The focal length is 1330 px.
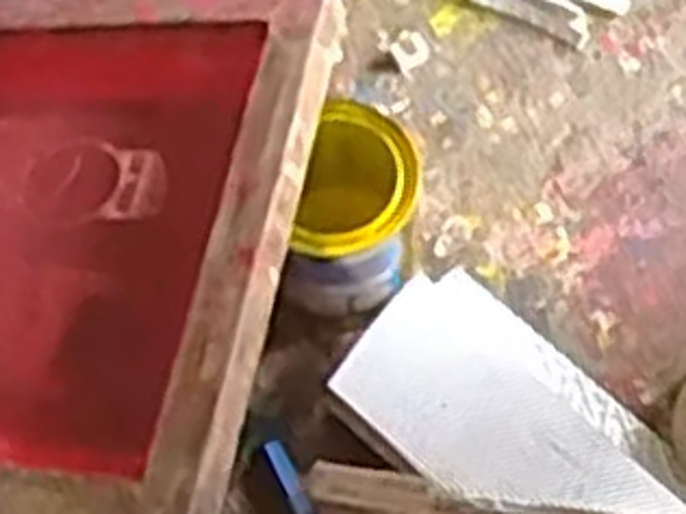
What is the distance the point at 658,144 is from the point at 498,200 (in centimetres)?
12.7

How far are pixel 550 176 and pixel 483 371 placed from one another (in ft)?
0.557

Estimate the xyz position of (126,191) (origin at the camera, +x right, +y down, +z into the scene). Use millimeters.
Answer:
(-141, -42, 867)

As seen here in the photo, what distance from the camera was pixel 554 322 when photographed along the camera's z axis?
35.94 inches

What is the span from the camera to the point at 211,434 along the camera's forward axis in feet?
2.398

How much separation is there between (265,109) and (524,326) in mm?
236

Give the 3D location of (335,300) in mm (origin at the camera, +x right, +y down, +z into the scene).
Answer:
(-5, 29, 883)

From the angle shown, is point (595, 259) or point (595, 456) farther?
point (595, 259)

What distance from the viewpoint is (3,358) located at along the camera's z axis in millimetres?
835

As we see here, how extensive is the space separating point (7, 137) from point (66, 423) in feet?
0.722

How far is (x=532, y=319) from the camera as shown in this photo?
91.2 cm

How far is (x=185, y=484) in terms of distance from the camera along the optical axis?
721 millimetres

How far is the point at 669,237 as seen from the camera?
93.7 centimetres

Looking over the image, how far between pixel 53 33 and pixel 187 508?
36.7 centimetres

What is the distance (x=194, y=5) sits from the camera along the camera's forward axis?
2.825 feet

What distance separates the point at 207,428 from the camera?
734mm

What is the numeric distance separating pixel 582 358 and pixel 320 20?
0.289m

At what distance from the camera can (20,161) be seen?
900mm

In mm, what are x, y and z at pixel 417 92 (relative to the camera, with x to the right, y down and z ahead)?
(56, -123, 994)
